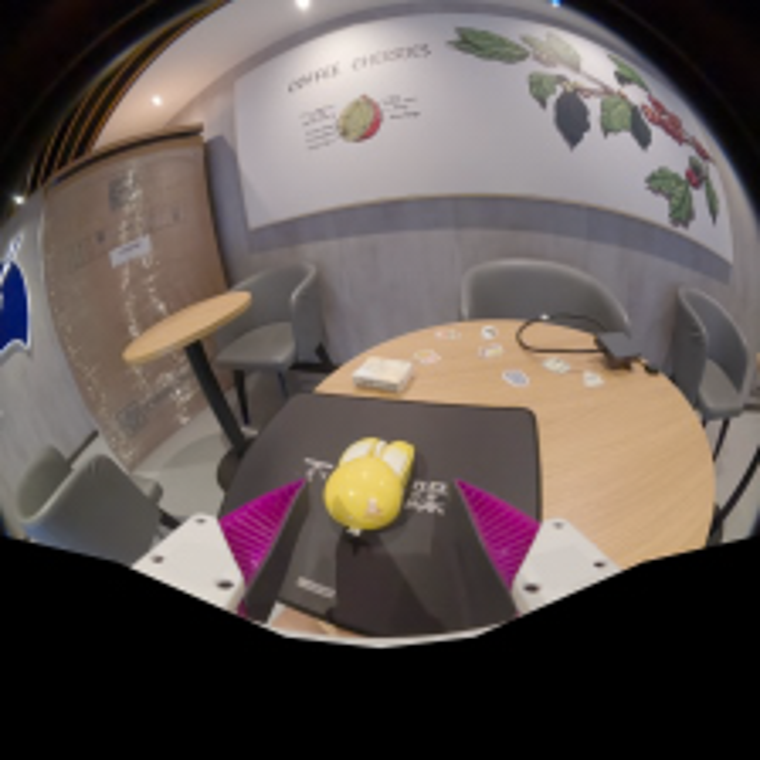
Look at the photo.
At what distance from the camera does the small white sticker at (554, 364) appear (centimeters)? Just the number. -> 36.4
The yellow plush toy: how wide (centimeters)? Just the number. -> 5.2
